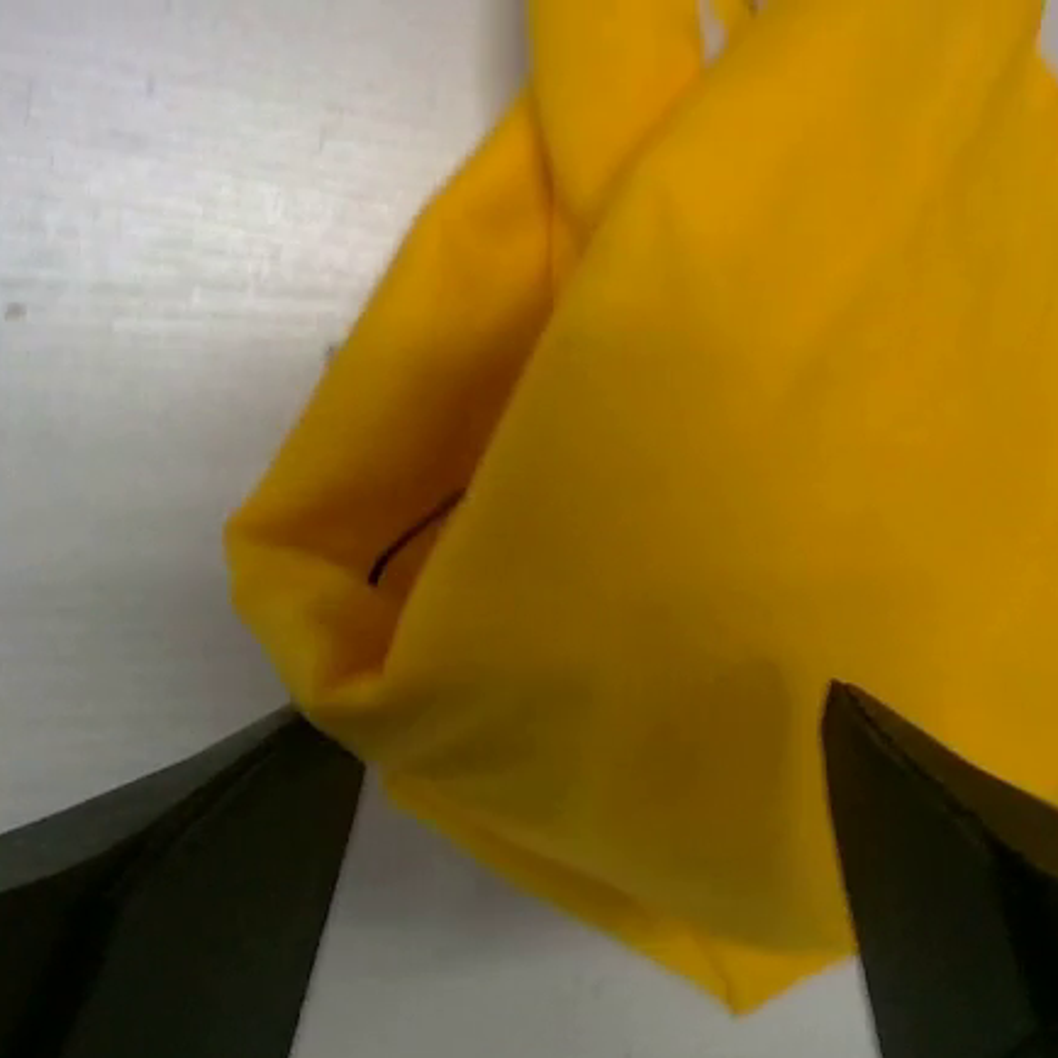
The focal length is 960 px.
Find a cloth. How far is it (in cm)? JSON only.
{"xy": [803, 354], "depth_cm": 18.0}
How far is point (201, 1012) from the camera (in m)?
0.09
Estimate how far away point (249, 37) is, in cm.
16.3
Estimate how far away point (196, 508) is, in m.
0.18
